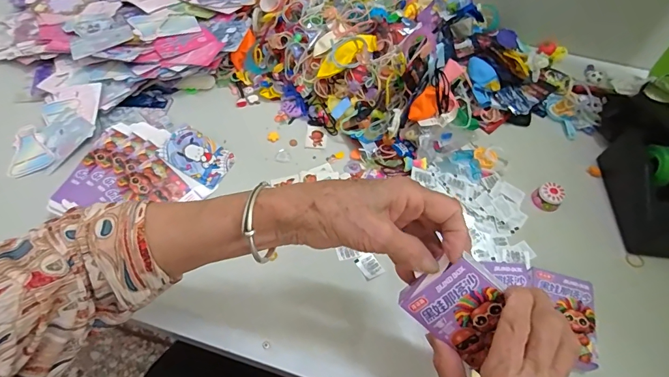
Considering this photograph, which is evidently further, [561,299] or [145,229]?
[561,299]

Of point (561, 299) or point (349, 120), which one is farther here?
point (349, 120)

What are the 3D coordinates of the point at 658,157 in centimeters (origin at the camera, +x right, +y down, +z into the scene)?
(39.4, -3.8, 46.3)

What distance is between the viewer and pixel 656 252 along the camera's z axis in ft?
1.542

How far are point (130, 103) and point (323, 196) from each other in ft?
1.490

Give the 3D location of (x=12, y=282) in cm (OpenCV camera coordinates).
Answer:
(-20.5, 6.0, 24.3)

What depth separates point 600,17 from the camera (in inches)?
26.86

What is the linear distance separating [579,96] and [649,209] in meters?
0.215

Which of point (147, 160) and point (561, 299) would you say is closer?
point (561, 299)

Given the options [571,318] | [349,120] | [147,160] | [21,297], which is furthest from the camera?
[349,120]

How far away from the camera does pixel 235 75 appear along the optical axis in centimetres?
59.6

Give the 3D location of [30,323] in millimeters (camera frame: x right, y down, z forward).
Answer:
(-197, 87, 247)

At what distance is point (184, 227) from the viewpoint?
0.280 meters

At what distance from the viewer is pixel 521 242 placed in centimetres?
47.8

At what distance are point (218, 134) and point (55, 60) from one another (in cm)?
29.4

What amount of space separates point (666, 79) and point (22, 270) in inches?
30.84

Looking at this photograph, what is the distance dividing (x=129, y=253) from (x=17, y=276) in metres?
0.065

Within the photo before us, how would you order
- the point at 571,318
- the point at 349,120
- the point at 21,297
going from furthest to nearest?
the point at 349,120 > the point at 571,318 > the point at 21,297

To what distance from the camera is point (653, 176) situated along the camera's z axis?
0.466 m

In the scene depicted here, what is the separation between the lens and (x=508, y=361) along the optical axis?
0.805 feet

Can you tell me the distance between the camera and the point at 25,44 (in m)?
0.603

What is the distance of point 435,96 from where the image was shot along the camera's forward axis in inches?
20.13

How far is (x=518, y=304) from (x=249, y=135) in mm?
416
